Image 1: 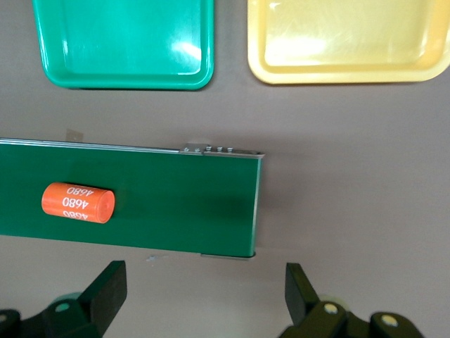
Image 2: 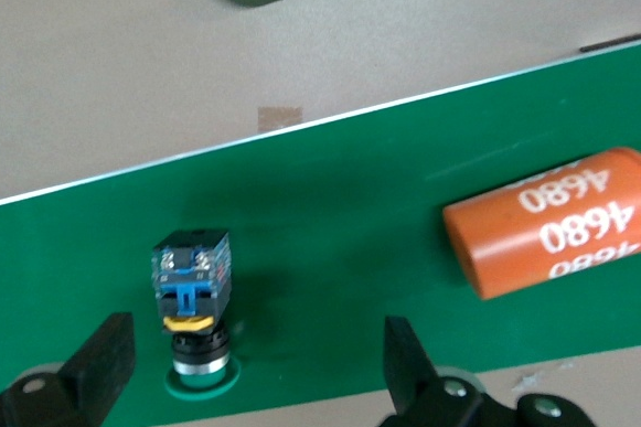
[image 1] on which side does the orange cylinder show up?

left

